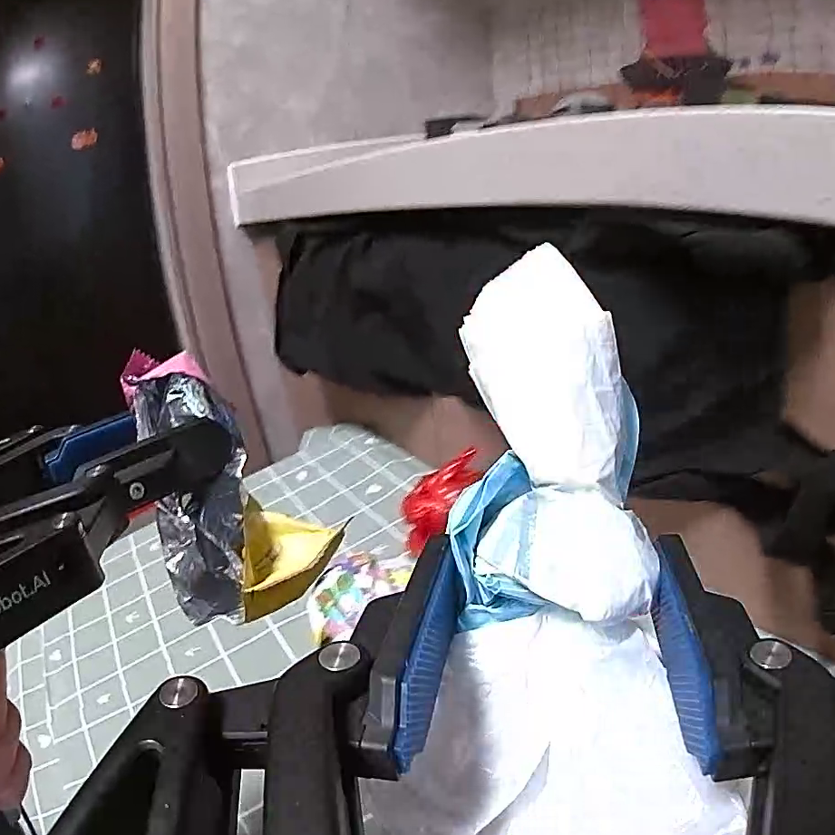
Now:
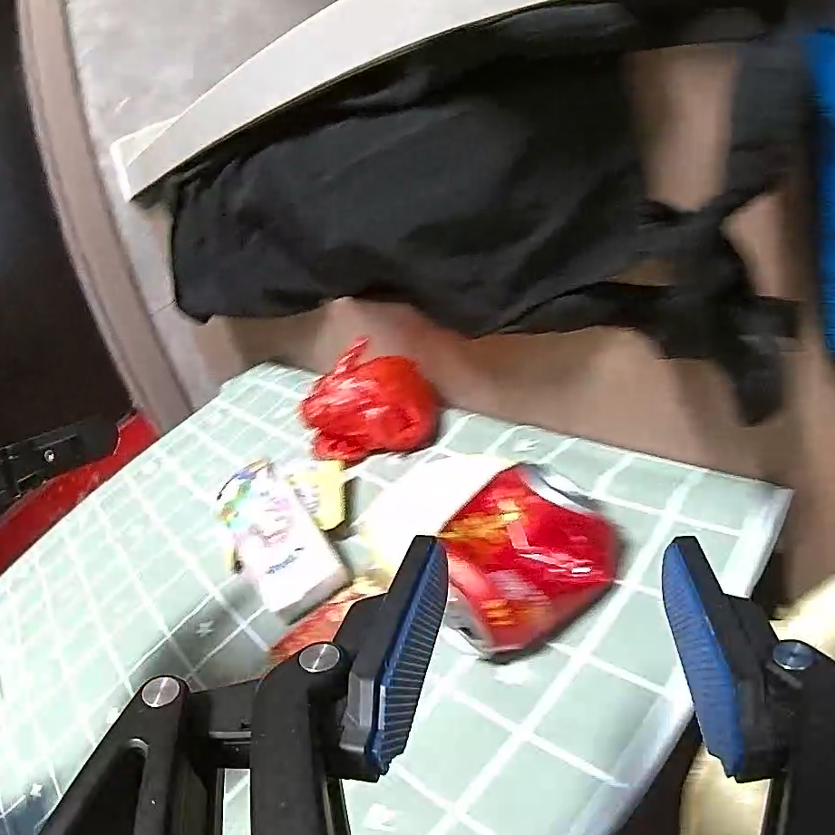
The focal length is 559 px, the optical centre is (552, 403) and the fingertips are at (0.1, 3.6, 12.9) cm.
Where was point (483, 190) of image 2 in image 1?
[634, 360]
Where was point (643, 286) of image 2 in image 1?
[757, 482]
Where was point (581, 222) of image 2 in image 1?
[717, 416]
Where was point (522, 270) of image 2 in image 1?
[656, 441]
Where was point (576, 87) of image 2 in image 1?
[739, 297]
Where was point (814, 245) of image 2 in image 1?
out of view
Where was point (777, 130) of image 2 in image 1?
out of view
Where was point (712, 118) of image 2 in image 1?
out of view
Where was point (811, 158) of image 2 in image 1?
out of view
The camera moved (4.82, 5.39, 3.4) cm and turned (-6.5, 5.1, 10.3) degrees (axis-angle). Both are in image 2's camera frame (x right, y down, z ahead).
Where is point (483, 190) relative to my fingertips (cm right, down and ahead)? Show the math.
Match in image 1: (634, 360)
Lens distortion: too large to triangulate
Estimated depth ≈ 29.0 cm
Right of the camera ≈ -3.8 cm
Down from the camera ≈ -11.7 cm
From the fingertips = (right, down, depth) - fingertips = (-3.8, -11.7, 29.0) - (0.1, 3.6, 12.9) = (-3.9, -15.3, 16.1) cm
Between the fingers? no
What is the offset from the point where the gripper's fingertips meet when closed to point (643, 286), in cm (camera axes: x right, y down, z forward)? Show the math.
Match in image 1: (757, 482)
Lens distortion: small
Without the rotation = (757, 482) rotated by (6.5, -5.1, -10.3) degrees = (706, 385)
Shift in y = 385 - 286 = 99 px
Pixels from centre = 385 - 403 = -18 px
Depth = (focal length · move down - pixels from centre · move ahead) / shift = (559 · 5.39 - (-18) · 3.4) / 99 = (3013.01 - (-61.2)) / 99 = 3074.21 / 99 = 31.1 cm
Right of the camera ≈ 5.1 cm
Down from the camera ≈ -6.7 cm
From the fingertips = (right, down, depth) - fingertips = (5.1, -6.7, 31.1) - (0.1, 3.6, 12.9) = (5.0, -10.3, 18.2) cm
Between the fingers? no
